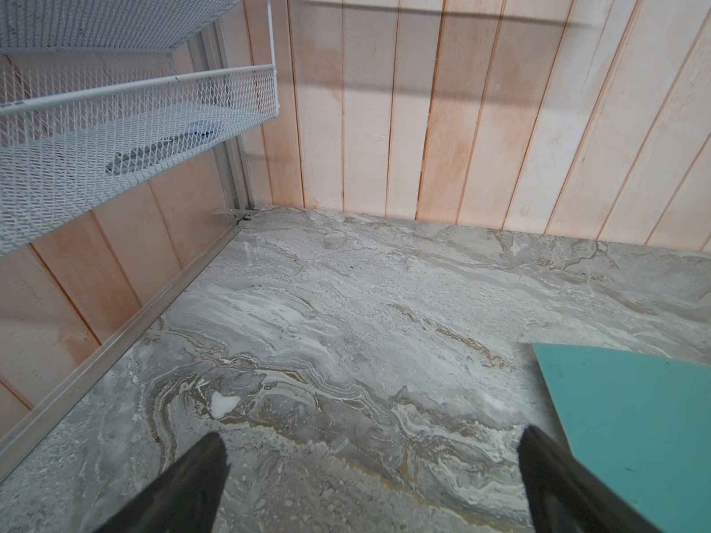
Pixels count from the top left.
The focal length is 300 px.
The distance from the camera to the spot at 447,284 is 33cm.
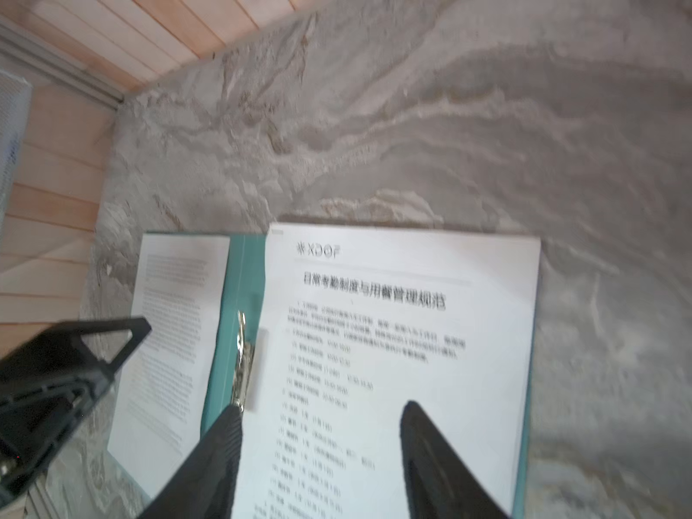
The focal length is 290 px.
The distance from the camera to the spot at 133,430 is 36cm.
